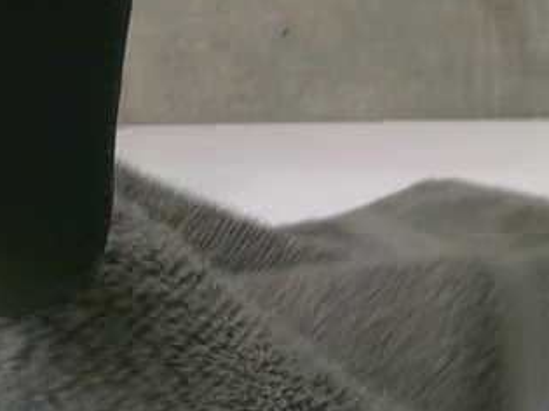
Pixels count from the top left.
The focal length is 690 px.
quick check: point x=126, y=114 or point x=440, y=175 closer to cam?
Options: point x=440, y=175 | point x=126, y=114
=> point x=440, y=175
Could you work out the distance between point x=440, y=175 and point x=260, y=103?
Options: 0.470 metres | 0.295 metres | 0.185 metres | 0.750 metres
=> 0.295 metres
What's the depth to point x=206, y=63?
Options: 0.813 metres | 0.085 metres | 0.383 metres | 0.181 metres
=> 0.813 metres
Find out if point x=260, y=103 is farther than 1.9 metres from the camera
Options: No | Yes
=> No
